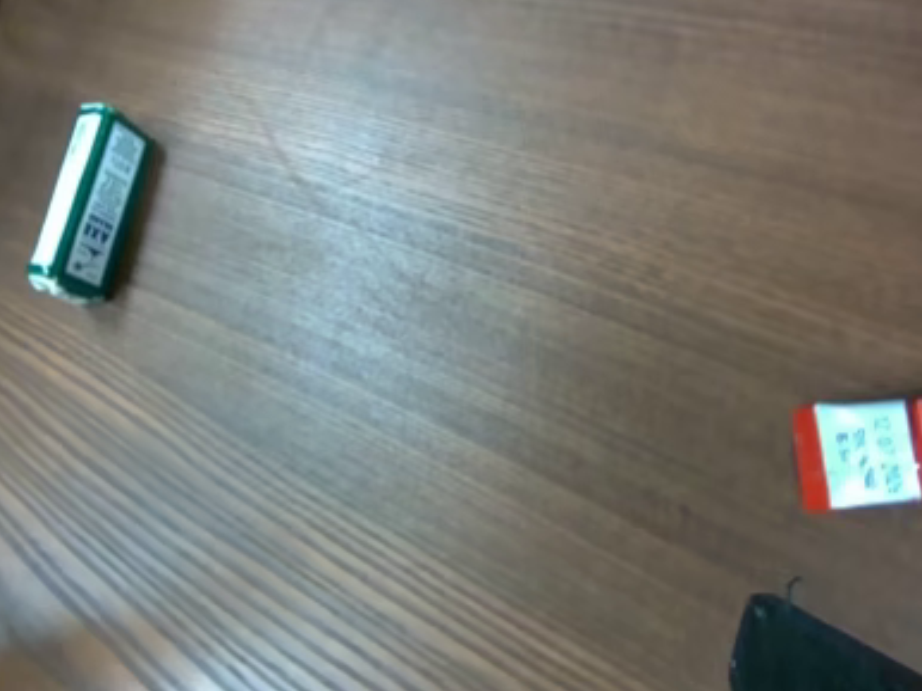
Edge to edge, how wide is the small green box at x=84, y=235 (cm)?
4.0 centimeters wide.
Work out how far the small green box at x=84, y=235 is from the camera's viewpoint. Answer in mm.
Around 392 millimeters.
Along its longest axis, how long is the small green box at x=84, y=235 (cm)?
It's 9.9 centimeters long.
